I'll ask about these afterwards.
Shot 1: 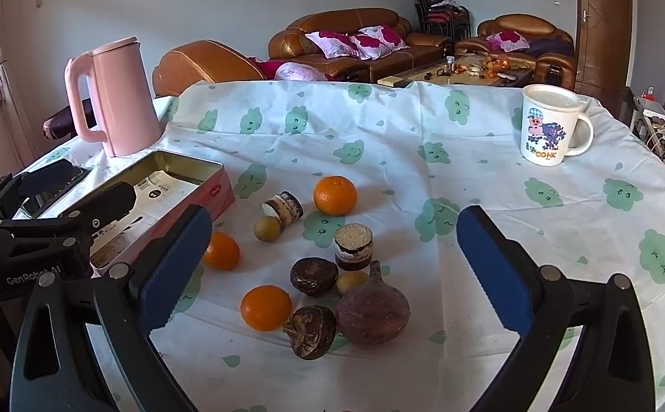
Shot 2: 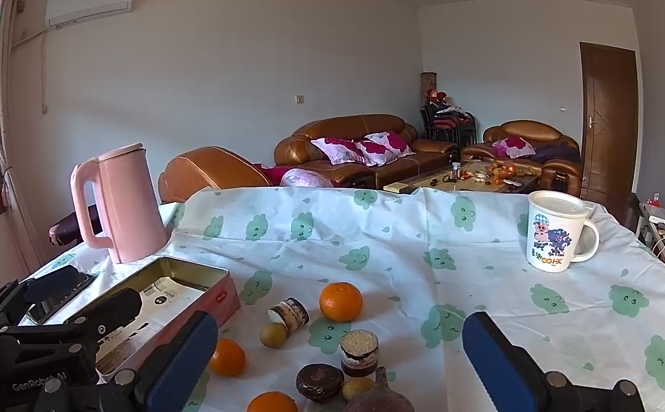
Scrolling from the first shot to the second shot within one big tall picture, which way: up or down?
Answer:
up
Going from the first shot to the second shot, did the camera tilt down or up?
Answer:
up
